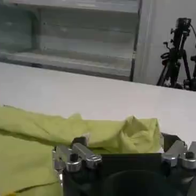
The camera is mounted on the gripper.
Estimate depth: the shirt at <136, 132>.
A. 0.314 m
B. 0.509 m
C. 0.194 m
A.
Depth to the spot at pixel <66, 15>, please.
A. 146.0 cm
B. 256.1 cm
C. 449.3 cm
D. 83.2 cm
A.
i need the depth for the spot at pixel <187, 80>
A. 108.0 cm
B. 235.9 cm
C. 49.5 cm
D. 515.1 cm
A.
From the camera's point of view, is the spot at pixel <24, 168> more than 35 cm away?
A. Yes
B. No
B.
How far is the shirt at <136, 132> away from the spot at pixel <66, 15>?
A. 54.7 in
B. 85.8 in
A.
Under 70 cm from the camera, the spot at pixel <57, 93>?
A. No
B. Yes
B.
